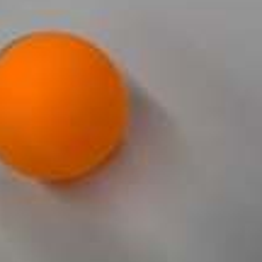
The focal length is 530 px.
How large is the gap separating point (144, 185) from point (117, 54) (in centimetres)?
4.9

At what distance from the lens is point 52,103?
0.418ft

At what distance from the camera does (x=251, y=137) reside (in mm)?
152

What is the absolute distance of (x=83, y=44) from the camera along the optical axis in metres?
0.137

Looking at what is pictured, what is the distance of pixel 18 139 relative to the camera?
130 mm

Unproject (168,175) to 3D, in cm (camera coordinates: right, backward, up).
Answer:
(1.1, -15.0, -1.3)

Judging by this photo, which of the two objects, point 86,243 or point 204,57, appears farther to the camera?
point 204,57

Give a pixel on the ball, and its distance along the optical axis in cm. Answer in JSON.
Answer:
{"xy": [52, 105], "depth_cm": 12.7}

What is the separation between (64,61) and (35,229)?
0.048 meters

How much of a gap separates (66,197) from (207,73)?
2.30 inches

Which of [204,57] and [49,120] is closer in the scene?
[49,120]

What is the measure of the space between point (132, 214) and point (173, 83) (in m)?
0.045

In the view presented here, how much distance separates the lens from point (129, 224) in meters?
0.144

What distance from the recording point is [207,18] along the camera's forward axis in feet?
0.586

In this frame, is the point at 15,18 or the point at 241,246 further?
the point at 15,18

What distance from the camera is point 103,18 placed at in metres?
0.185

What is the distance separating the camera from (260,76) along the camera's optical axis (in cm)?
16.3

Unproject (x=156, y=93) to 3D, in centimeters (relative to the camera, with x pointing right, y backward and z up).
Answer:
(0.8, -16.5, 1.2)
